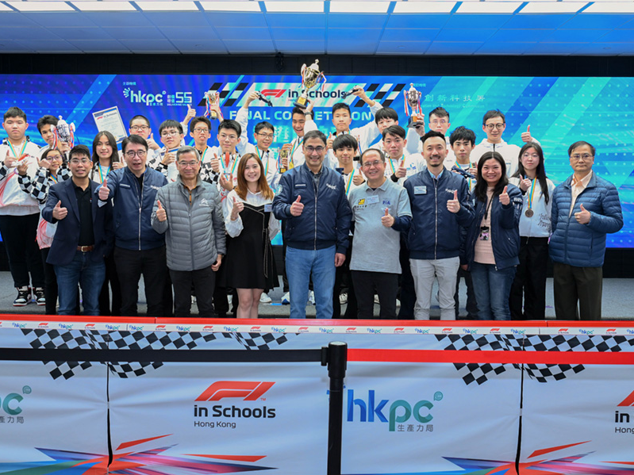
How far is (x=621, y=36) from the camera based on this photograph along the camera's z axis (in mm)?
6658

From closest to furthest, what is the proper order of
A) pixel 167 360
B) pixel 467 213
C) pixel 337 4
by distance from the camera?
pixel 167 360
pixel 467 213
pixel 337 4

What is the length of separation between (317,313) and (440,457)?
6.07ft

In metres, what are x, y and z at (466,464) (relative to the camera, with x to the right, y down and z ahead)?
(0.60, 0.90, 2.15)

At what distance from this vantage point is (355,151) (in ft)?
14.6

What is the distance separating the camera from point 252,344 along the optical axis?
228 centimetres

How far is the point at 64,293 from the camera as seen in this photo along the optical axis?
157 inches

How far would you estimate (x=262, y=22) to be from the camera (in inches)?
241

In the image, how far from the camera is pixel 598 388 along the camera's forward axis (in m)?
2.13

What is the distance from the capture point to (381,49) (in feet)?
23.8

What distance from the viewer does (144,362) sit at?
2.14 meters

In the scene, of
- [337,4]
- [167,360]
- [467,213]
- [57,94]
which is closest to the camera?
[167,360]

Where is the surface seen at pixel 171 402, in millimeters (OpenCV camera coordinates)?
(-579, 658, 2119)

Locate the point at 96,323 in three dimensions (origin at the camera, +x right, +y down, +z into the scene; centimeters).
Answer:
(-108, 42, 258)

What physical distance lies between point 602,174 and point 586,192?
3807 millimetres

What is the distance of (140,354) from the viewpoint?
1909 millimetres

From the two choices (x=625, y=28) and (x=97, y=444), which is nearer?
(x=97, y=444)

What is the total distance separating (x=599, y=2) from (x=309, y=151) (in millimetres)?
3837

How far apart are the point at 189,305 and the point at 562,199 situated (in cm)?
299

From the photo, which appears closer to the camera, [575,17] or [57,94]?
[575,17]

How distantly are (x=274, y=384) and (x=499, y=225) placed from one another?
2.48 m

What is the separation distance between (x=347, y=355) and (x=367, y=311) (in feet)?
6.47

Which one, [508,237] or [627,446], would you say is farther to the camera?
[508,237]
